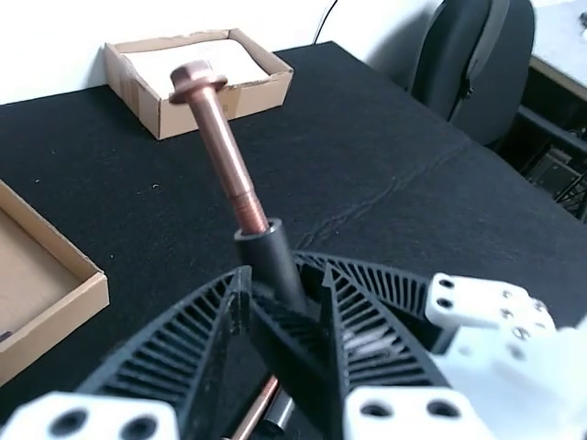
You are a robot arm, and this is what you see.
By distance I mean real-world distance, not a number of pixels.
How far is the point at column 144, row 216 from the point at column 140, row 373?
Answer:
about 29.2 cm
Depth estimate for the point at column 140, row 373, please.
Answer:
about 8.6 cm
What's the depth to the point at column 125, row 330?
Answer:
about 30.4 cm
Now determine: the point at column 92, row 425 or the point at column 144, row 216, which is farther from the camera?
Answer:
the point at column 144, row 216
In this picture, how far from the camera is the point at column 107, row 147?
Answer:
about 40.0 cm
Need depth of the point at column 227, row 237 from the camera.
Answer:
about 37.2 cm
